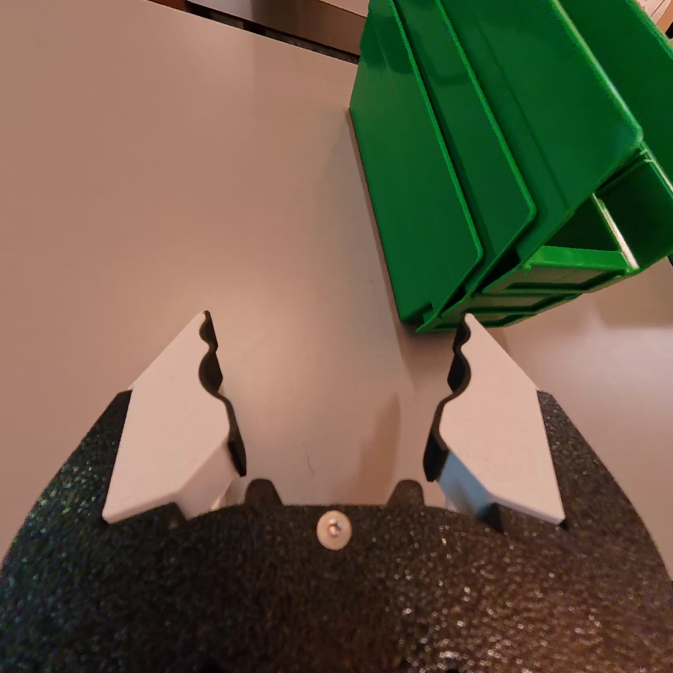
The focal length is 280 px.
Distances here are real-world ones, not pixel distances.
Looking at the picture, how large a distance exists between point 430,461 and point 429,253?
150 mm

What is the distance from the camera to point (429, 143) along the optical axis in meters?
0.179

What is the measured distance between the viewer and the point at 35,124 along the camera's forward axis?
0.673 ft

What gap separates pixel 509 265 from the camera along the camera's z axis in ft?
0.468

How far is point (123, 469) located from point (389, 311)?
208 mm

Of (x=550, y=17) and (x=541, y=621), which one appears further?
(x=550, y=17)

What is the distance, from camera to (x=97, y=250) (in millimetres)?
189

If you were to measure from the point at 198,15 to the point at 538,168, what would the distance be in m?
0.393

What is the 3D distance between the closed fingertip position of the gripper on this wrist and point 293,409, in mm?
81

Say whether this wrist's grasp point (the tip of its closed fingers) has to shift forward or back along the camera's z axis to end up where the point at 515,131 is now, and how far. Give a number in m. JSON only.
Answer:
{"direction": "back", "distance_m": 0.024}

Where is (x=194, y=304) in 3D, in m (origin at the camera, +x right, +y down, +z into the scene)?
(-0.098, -0.023, 0.196)

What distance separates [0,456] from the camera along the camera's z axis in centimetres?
14.2

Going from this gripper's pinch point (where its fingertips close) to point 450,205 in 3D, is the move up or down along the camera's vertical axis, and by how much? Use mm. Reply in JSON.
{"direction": "up", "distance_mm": 62}

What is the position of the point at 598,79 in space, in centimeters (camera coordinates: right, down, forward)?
(9.0, -8.8, 9.7)

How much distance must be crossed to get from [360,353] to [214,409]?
0.501ft

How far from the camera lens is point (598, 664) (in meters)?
0.037

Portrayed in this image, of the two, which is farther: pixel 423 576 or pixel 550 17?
pixel 550 17

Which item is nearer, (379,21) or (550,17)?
(550,17)

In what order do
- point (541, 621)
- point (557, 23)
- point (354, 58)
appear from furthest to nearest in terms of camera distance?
1. point (354, 58)
2. point (557, 23)
3. point (541, 621)

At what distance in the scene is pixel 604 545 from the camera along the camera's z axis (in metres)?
0.052

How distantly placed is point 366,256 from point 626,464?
0.307m

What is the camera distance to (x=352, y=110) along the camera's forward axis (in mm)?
302

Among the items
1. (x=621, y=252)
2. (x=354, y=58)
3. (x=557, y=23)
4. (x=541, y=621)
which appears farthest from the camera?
(x=354, y=58)

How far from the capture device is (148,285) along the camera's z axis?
19.1cm

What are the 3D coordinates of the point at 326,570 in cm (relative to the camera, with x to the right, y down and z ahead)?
(-0.2, 3.7, 4.5)

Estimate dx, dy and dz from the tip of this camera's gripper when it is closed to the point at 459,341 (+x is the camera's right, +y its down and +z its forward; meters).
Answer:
(0.052, 0.017, -0.034)

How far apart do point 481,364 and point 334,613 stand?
7.9 cm
